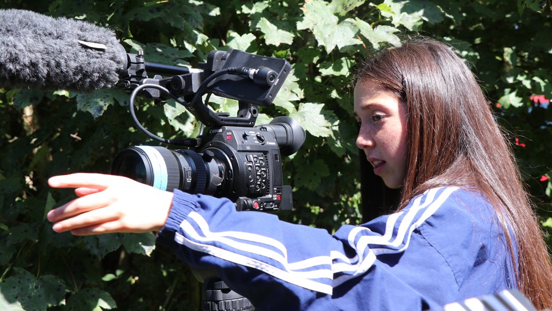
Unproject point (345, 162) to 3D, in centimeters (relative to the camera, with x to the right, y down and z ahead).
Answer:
(38, 4, 286)

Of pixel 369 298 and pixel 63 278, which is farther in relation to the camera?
pixel 63 278

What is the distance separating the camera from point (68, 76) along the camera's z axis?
1211 millimetres

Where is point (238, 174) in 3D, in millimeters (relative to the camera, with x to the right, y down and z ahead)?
(-97, 51, 1385)

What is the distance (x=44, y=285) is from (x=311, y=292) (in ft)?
5.34

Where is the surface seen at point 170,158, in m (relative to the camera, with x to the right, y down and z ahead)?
(-0.25, 0.01, 1.28)

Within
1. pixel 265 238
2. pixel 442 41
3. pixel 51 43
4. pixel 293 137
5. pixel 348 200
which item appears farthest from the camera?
pixel 348 200

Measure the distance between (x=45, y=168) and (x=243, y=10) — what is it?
132cm

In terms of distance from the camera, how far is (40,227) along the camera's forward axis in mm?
2348

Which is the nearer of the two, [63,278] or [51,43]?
[51,43]

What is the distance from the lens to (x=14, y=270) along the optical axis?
215 centimetres

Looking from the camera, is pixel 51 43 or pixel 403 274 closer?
pixel 403 274

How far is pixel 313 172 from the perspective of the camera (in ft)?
8.54

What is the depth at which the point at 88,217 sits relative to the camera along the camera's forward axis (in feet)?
2.75

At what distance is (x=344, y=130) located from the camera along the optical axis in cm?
252

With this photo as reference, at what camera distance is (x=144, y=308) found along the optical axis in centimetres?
306

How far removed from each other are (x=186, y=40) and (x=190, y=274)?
1559 mm

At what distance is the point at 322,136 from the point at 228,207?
1489mm

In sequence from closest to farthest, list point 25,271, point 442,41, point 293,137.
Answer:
point 293,137 < point 25,271 < point 442,41

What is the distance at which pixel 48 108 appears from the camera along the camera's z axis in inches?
123

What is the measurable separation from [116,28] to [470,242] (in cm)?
159

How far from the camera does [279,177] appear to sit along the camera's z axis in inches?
59.1

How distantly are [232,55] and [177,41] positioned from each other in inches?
43.5
